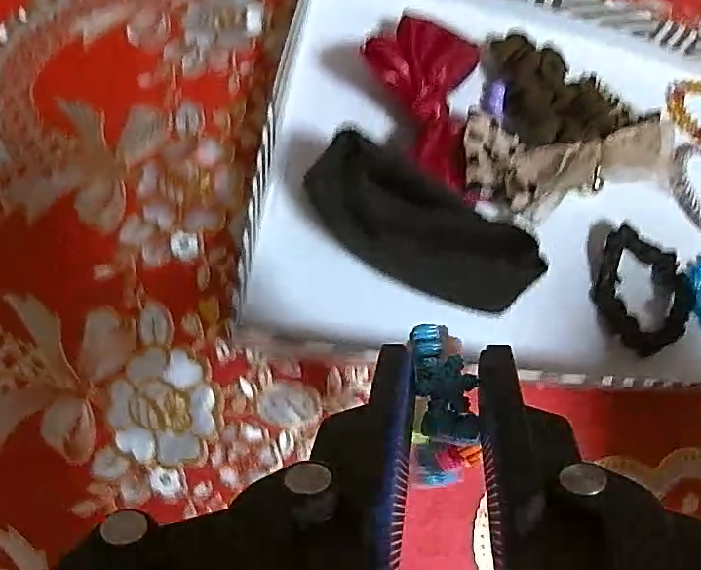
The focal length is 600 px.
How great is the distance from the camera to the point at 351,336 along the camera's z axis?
26.4cm

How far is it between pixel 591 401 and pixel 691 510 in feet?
0.283

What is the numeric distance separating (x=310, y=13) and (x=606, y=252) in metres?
0.209

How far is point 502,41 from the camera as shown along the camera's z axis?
302 mm

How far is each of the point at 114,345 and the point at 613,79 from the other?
32.1cm

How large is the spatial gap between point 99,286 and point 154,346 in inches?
1.48

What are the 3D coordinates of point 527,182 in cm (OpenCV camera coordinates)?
(8.1, -4.7, 26.5)

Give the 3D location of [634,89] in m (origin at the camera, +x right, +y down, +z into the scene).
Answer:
(0.178, -0.122, 0.335)

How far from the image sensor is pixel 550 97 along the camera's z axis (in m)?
0.298

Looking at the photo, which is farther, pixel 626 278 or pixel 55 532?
pixel 626 278

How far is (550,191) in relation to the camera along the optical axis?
0.898 ft

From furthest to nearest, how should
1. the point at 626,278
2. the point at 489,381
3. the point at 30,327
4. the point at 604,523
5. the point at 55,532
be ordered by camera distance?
the point at 626,278
the point at 30,327
the point at 55,532
the point at 489,381
the point at 604,523

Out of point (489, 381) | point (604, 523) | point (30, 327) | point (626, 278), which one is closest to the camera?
point (604, 523)

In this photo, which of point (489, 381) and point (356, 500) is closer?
point (356, 500)

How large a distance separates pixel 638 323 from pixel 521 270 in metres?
0.096

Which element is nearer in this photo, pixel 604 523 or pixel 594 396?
pixel 604 523

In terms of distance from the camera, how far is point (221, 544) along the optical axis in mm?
74

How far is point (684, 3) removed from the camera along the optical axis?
1.246ft

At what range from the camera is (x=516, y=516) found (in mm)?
76

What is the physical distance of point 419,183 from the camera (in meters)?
0.252

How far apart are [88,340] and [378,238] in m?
0.136

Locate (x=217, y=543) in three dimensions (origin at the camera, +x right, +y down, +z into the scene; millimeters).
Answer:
(-19, 35, 75)

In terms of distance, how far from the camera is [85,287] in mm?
254
